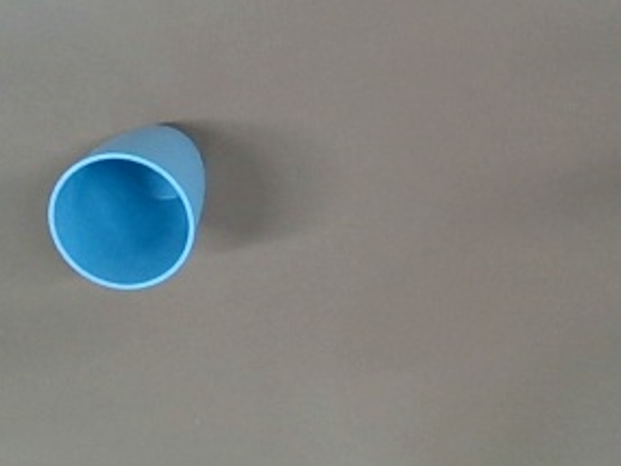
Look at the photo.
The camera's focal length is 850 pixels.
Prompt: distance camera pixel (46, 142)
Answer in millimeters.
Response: 547

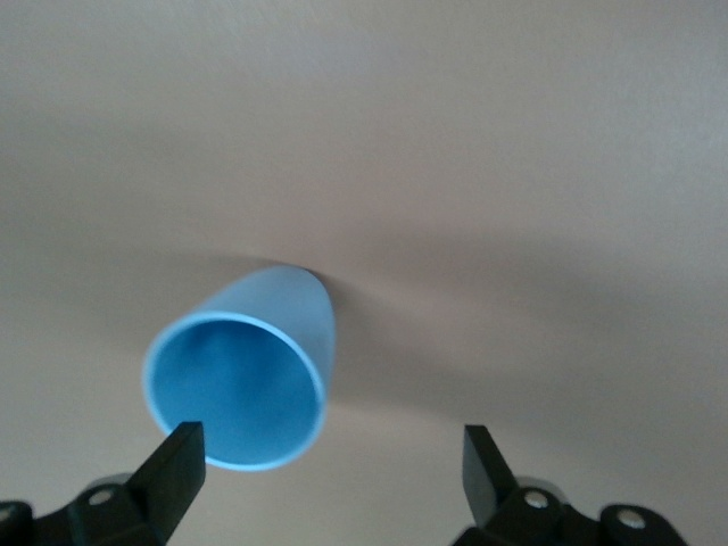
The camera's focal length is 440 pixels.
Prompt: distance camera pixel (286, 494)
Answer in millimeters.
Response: 335

